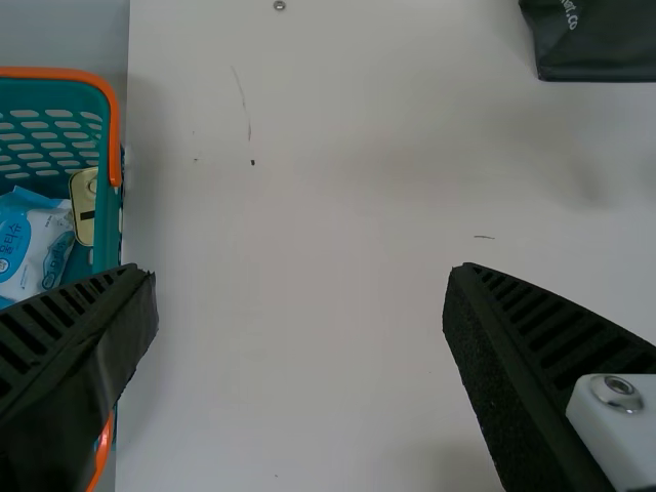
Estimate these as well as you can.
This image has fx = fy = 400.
(1) Give me the depth of the spot at (203,291). Use mm. Number only.
Solution: 377
(2) Which sits further from the lens, the spot at (280,69) or the spot at (542,326)?
Solution: spot at (280,69)
(3) Quick one: depth of the spot at (209,280), in mm? Number only.
Solution: 381
(4) The spot at (321,469) is how far from the camera, in mm? Number only.
Solution: 349
